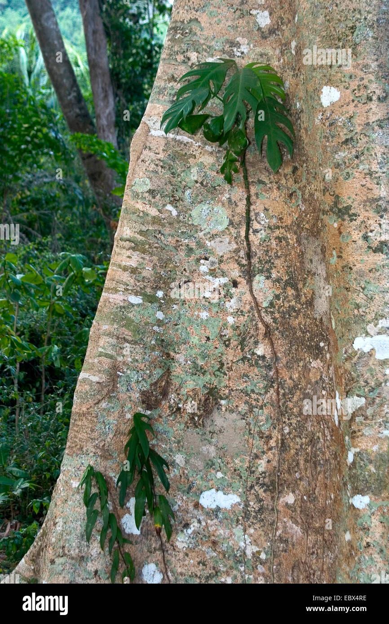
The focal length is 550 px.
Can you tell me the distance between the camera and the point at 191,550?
212 cm

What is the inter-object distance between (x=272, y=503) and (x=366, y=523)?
1.23ft

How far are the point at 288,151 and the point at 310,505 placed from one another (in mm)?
1404

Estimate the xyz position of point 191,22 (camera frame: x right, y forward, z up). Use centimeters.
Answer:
(-1, 239, 127)

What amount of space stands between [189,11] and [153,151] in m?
0.67

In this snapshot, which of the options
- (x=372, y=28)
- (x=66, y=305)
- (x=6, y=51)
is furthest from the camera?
(x=6, y=51)

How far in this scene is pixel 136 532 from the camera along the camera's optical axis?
2133 millimetres

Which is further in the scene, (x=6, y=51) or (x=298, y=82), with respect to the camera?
(x=6, y=51)

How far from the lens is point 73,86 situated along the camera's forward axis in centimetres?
665

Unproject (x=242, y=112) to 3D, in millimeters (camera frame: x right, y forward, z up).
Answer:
(181, 2041, 746)

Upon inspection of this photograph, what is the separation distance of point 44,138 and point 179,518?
242 inches

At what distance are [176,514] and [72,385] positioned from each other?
1.91 metres

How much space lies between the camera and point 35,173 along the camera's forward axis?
7973 millimetres

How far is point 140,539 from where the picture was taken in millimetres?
2141

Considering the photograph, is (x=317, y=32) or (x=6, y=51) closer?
(x=317, y=32)

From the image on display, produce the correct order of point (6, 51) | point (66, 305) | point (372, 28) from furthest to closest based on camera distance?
1. point (6, 51)
2. point (66, 305)
3. point (372, 28)

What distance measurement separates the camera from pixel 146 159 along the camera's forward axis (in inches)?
91.0

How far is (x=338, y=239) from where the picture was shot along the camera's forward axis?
6.79 ft

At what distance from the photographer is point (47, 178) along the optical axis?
790 centimetres

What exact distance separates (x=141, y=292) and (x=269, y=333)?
21.4 inches

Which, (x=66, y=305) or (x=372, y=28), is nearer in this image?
(x=372, y=28)

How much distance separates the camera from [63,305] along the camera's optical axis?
369 centimetres

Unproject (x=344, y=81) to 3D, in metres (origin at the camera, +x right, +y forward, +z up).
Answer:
(0.57, 2.07, 0.88)
